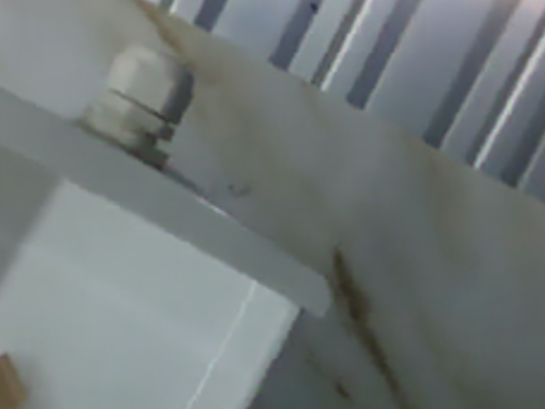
How much distance separates the camera from the point at [505, 269] in centimeters?
51.2

what is distance of the point at [17, 266] to the camera
Measure in centimeters.
39.3

Roughly how far is the point at [295, 228] from the point at [295, 15] in the actual scene in centimeters?
9.9

distance camera the point at [242, 199]
Measure in centimeters.
50.4

I wonder if the point at [295, 228] is further away from the camera than the point at [113, 295]. Yes or no?
yes

